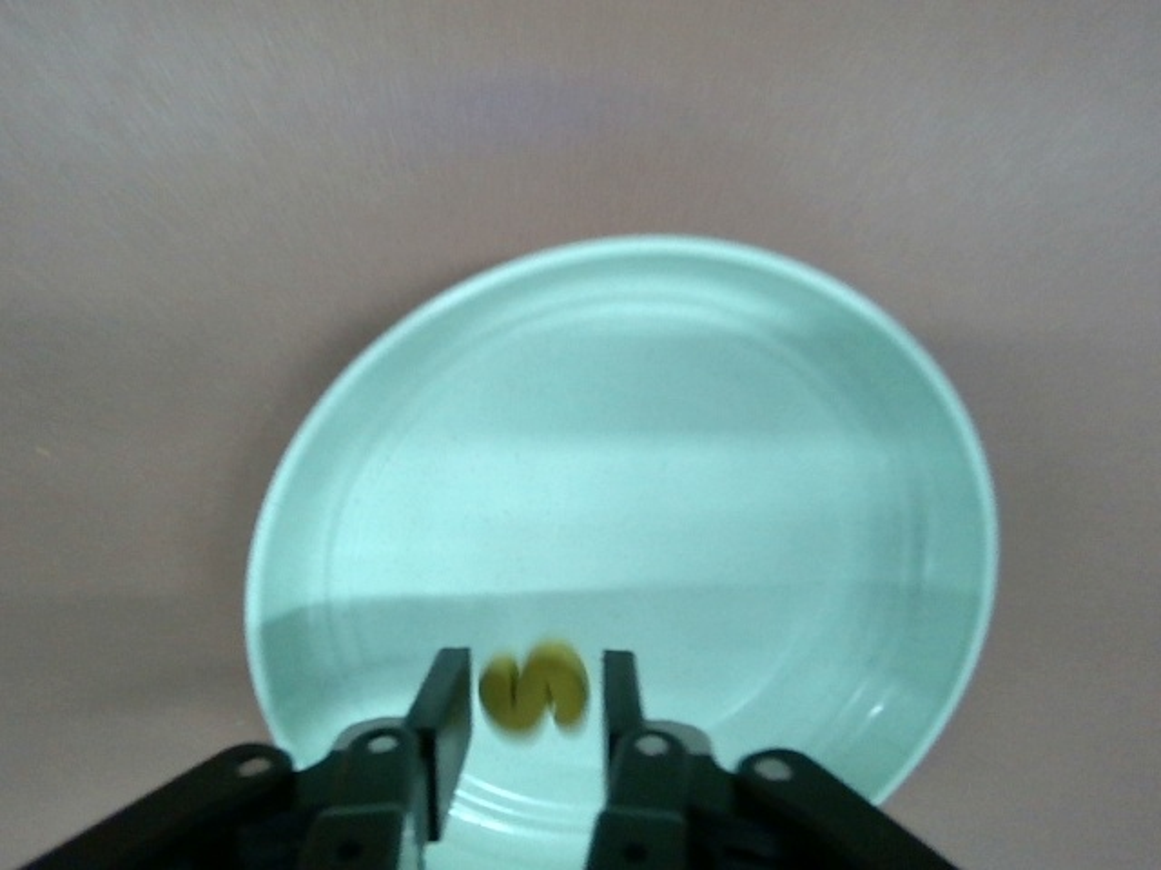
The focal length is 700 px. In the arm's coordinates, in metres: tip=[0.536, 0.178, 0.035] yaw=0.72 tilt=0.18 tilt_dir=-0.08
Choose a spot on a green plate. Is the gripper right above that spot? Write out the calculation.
Green plate: at (619, 452)
Where the gripper would land: (537, 681)
Gap right in the picture ~ 0.026 m
Gap up in the picture ~ 0.046 m
Picture right, in the arm's axes = (cos(yaw), sin(yaw)) = (cos(0.72), sin(0.72)) = (0.752, 0.659)
Picture up, in the arm's axes = (-sin(yaw), cos(yaw)) = (-0.659, 0.752)
Move = gap right * picture right + gap up * picture up = 0.026 * (0.752, 0.659) + 0.046 * (-0.659, 0.752) = (-0.011, 0.052) m
Goal = tip + move = (0.536, 0.178) + (-0.011, 0.052) = (0.525, 0.230) m
Distance to move = sqrt((-0.011)**2 + 0.052**2) = 0.053 m
Lined up (within 0.02 m)? 0.053 >= 0.02, so no
